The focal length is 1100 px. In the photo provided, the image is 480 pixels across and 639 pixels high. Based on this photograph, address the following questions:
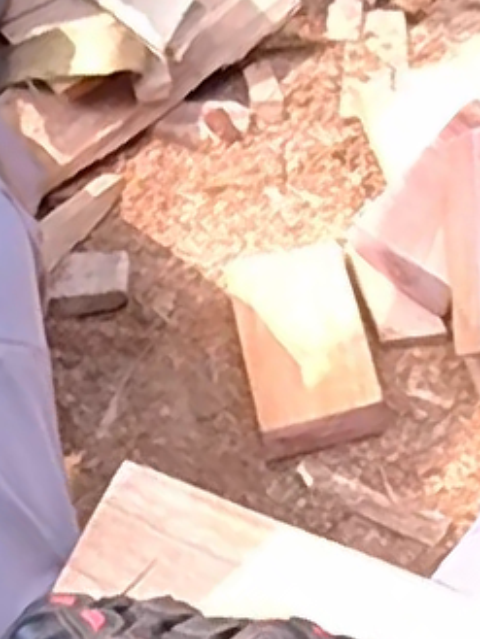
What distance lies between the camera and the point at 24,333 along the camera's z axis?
21.10 inches

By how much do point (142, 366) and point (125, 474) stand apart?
1.011ft

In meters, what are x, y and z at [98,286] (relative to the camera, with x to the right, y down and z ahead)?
(-0.111, -0.026, 0.881)

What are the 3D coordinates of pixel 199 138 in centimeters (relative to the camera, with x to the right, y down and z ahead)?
(-3.6, -16.2, 100.5)

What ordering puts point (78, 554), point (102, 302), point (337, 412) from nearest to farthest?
point (78, 554)
point (337, 412)
point (102, 302)

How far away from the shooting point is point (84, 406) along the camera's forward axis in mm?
838

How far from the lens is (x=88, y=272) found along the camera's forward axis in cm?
89.1

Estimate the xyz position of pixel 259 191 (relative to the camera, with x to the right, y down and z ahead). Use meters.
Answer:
(0.017, -0.111, 0.960)

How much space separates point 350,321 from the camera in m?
0.790

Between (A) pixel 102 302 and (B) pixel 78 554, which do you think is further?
(A) pixel 102 302

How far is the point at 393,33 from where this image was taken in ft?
3.520

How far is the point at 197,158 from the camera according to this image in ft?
3.263

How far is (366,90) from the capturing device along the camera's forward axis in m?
0.950

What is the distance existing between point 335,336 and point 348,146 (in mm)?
239

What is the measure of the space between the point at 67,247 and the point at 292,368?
24.8 centimetres

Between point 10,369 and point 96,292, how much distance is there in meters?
0.378

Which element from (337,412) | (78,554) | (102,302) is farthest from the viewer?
(102,302)

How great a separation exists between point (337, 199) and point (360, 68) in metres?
0.160

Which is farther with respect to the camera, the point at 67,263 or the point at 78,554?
the point at 67,263

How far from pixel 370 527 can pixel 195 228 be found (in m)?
0.321

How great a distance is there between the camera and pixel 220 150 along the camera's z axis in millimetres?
994

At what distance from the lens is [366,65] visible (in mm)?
1033
